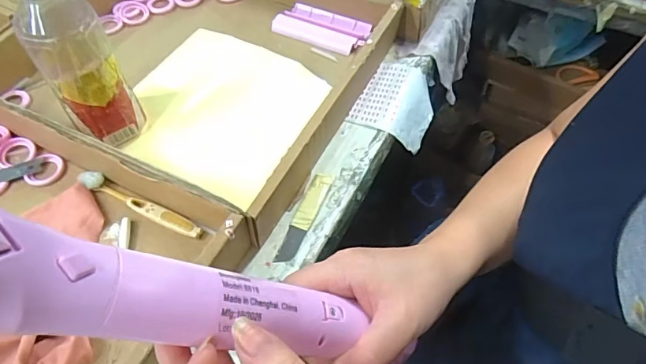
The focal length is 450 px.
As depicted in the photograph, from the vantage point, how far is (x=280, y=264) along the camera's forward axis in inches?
16.08

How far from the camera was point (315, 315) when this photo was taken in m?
0.246

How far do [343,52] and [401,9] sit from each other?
0.278 ft

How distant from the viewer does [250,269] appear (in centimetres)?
40.3

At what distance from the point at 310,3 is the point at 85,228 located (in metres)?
0.398

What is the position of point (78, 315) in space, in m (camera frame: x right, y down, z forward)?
(-0.092, 0.050, 0.170)

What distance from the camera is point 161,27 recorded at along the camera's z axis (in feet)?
1.943

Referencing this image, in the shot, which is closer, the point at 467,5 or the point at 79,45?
the point at 79,45

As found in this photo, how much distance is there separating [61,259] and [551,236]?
0.247 metres

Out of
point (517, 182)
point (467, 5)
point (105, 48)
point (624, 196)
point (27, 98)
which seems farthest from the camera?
point (467, 5)

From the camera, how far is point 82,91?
0.404 metres

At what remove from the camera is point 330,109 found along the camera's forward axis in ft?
1.482

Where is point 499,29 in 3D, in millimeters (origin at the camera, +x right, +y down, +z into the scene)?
(359, -309, 917)

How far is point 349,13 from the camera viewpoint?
23.35 inches

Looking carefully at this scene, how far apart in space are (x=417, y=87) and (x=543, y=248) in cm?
31.6

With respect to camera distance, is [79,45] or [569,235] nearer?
[569,235]

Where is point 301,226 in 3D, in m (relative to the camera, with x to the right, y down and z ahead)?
(-0.021, 0.042, 0.429)

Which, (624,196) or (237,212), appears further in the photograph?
(237,212)

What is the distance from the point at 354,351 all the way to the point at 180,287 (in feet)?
0.364

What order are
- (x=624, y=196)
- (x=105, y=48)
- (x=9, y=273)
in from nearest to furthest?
(x=9, y=273), (x=624, y=196), (x=105, y=48)

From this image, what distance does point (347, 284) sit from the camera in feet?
0.889

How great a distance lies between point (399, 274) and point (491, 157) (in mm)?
864

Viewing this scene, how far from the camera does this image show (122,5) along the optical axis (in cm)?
60.4
